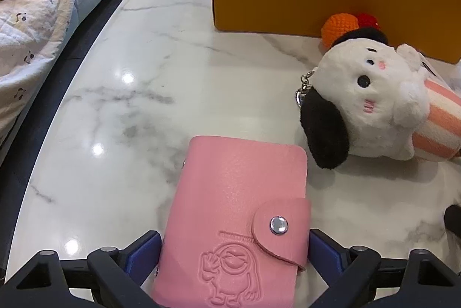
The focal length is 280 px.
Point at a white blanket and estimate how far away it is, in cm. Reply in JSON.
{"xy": [17, 32], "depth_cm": 42.1}
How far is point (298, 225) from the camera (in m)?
0.134
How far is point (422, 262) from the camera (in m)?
0.079
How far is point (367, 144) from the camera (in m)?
0.151
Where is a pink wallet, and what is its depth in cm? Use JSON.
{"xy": [235, 251], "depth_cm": 13.0}
